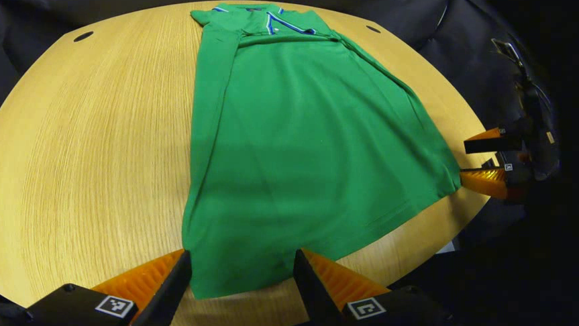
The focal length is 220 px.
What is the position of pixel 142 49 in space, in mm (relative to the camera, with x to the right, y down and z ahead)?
(-209, -203, 224)

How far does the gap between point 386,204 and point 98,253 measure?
24.7cm

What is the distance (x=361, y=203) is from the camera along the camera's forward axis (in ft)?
0.573

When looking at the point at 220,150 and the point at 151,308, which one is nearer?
the point at 151,308

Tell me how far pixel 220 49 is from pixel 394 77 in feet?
0.901

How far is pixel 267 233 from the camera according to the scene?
0.145 m

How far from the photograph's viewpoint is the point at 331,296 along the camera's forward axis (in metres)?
0.085

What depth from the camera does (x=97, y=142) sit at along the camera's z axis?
0.459ft

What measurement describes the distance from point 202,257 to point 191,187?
0.196 feet

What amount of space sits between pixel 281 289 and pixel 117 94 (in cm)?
27.3

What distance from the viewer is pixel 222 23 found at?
28.2cm

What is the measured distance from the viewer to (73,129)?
0.444 feet

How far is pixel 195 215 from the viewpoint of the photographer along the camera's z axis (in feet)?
0.452

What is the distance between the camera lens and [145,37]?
0.245 m

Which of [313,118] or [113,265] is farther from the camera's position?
[313,118]

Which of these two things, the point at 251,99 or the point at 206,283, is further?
the point at 251,99

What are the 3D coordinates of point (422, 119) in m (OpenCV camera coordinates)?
(0.200, -0.073, 0.267)
